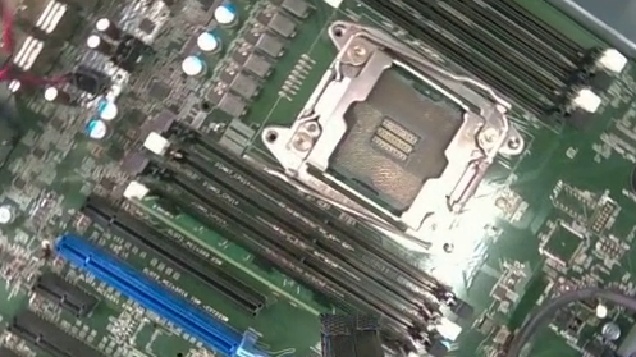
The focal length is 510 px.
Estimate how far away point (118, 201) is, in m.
0.225
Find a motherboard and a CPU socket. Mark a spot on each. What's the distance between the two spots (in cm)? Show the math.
Motherboard: at (297, 111), depth ~ 22.7 cm
CPU socket: at (394, 141), depth ~ 22.7 cm
Gap across the image ~ 4.6 cm
Depth gap = 22.7 - 22.7 = 0.0 cm
Straight-line distance = sqrt(gap across the image**2 + depth gap**2) = sqrt(4.6**2 + 0.0**2) = 4.6 cm
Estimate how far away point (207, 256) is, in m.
0.227
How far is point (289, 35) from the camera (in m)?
0.220
